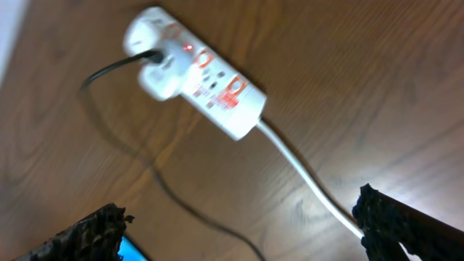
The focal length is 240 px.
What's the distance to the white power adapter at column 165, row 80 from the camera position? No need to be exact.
Approx. 28 cm

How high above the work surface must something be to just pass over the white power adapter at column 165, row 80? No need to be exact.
Approx. 6 cm

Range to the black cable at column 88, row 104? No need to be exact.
Approx. 39 cm

